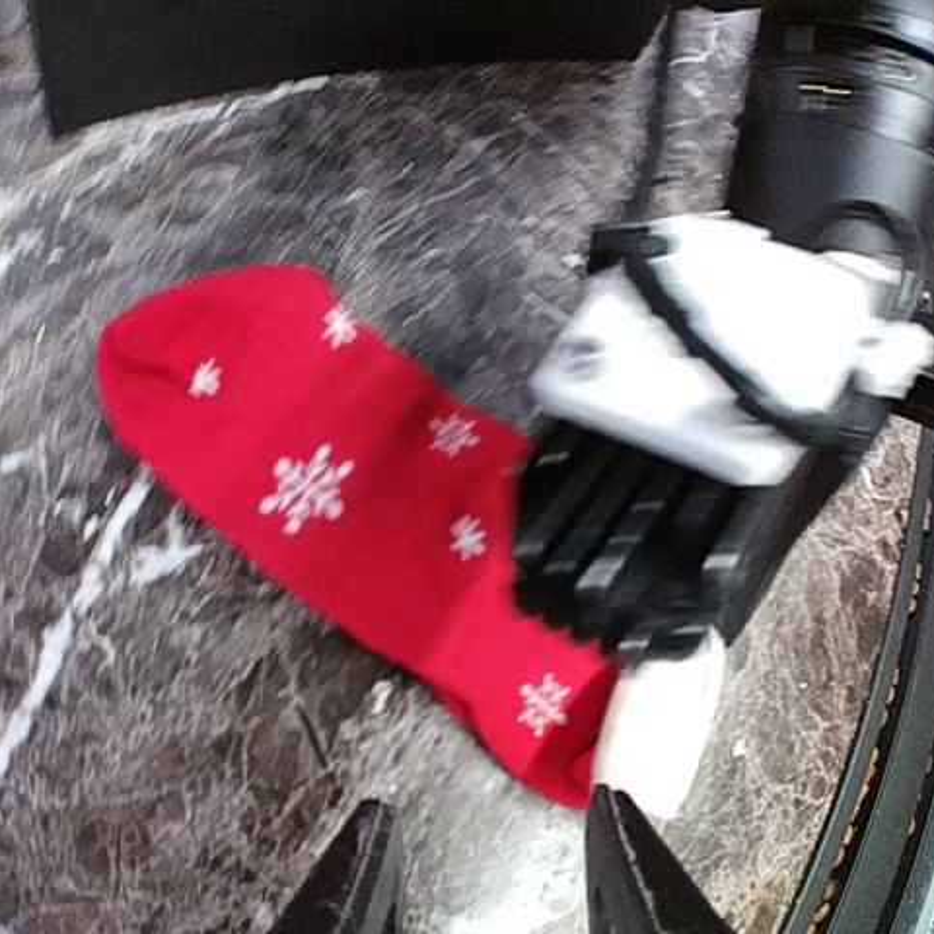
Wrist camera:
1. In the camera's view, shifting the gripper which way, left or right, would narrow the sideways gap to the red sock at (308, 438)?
left
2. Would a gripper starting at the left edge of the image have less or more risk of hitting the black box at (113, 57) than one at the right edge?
more
